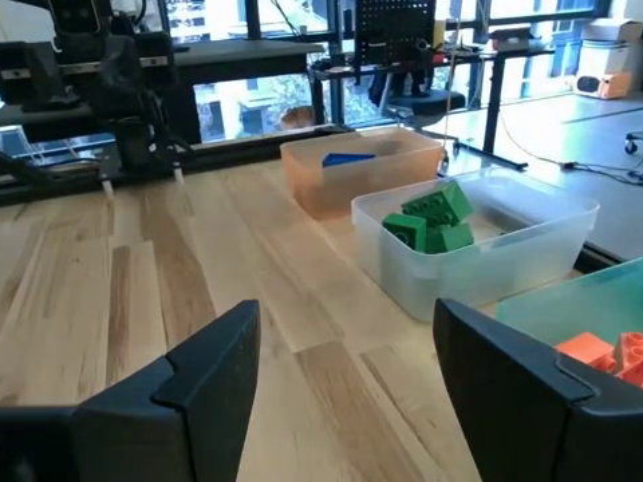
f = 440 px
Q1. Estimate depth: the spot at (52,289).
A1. Approx. 41.3 cm.

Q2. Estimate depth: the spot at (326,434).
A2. Approx. 26.2 cm.

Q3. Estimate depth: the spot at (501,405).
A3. Approx. 7.5 cm.

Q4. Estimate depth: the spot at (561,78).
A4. Approx. 460.2 cm.

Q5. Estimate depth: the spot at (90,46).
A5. Approx. 47.2 cm.

